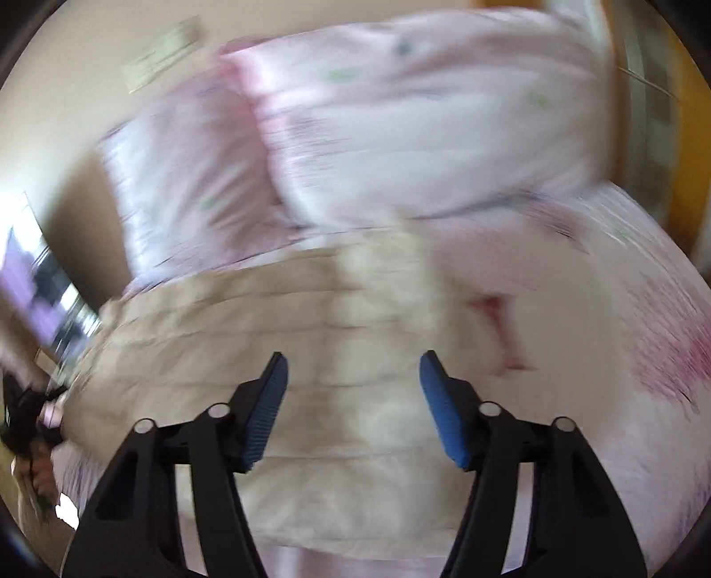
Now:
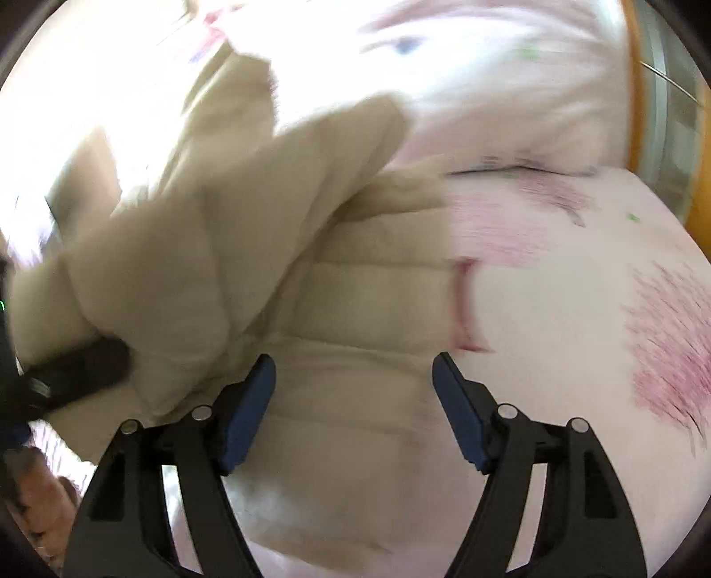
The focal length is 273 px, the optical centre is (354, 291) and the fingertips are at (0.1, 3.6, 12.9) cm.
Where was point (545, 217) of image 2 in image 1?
[553, 246]
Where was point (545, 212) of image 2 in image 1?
[552, 241]
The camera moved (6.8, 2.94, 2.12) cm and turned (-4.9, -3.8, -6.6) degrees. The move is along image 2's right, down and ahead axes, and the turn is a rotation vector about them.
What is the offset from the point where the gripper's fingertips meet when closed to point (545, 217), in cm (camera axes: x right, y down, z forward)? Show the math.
In image 1: (553, 246)
Lens distortion: too large to triangulate
Depth by eye ~ 22.8 cm
Right of the camera ~ 20.1 cm
Down from the camera ~ -7.8 cm
Offset = (right, down, depth) - fingertips = (20.1, -7.8, 22.8) - (0.1, 3.6, 12.9) = (20.0, -11.4, 9.9) cm
Is that point where the fingertips would close? no
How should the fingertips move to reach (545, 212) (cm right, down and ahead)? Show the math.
In image 1: (552, 241)
Lens distortion: too large to triangulate
Depth by eye ~ 23.4 cm
Right of the camera ~ 20.8 cm
Down from the camera ~ -8.6 cm
Offset = (right, down, depth) - fingertips = (20.8, -8.6, 23.4) - (0.1, 3.6, 12.9) = (20.7, -12.2, 10.5) cm
Is that point where the fingertips would close? no
